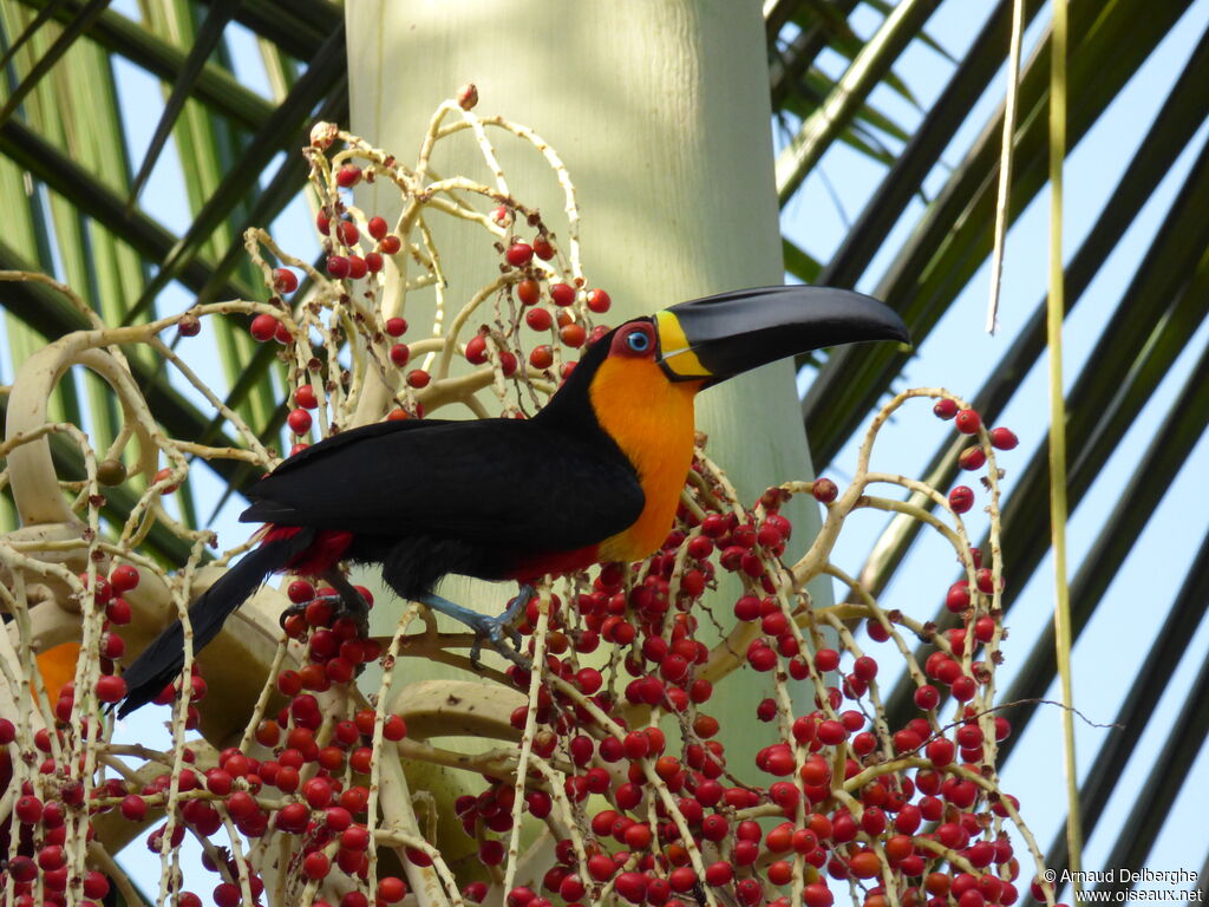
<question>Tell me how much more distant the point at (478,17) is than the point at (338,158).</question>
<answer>0.19 metres.</answer>
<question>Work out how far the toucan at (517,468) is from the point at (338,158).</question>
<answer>0.18 metres.</answer>
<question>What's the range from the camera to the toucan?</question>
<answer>1.29 metres.</answer>
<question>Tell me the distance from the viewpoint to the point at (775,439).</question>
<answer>1.39 metres.</answer>
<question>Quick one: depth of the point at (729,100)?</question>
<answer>1.44 metres.</answer>
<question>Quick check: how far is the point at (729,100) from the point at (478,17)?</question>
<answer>0.15 metres.</answer>
